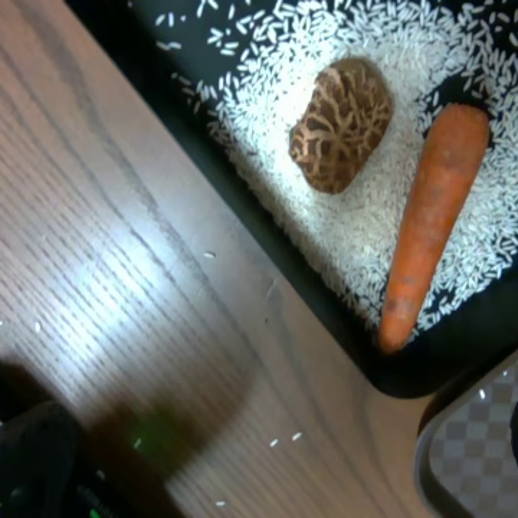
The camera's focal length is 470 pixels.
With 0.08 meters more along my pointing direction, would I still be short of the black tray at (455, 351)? Yes.
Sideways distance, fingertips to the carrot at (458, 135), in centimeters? The sideways correction needed to align the end effector with the carrot at (458, 135) is 7.8 centimeters to the right.
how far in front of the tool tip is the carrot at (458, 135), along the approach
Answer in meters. Measured along the approach axis, the fingertips are short of the carrot at (458, 135) by 0.153 meters.
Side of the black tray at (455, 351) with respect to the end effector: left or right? Relative to the end effector, the black tray at (455, 351) falls on the right.
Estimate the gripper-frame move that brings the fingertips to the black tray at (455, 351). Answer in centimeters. In the end effector's own frame, reaching the black tray at (455, 351) takes a move of 9.1 centimeters to the right, 8.9 centimeters down and 14.2 centimeters forward.
